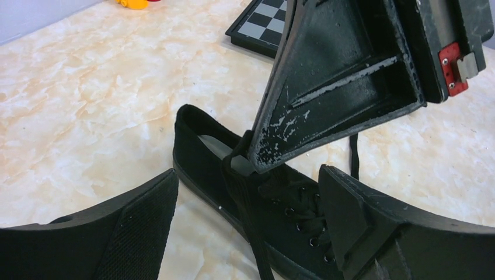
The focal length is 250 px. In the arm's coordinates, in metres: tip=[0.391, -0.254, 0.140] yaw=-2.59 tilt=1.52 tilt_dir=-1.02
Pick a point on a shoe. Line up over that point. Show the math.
Shoe: at (284, 196)
Spot straight below the gripper: (251, 172)
Offset right in the image: about 0.036 m
Offset up in the image: about 0.019 m (measured in the arm's xy plane; from this camera angle, the point appears below the landing spot)
Image right, in the arm's axes = (cos(yaw), sin(yaw)) = (cos(-2.59), sin(-2.59)) = (-0.852, -0.524)
Image up, in the arm's axes = (-sin(yaw), cos(yaw)) = (0.524, -0.852)
Move = offset right * image right + offset up * image up = 0.036 * (-0.852, -0.524) + 0.019 * (0.524, -0.852) = (-0.021, -0.035) m
Goal = tip + move = (0.391, -0.254) + (-0.021, -0.035) = (0.370, -0.289) m
Length of the move = sqrt((-0.021)^2 + (-0.035)^2) = 0.041 m
Lined up already (within 0.02 m)? 0.041 >= 0.02, so no
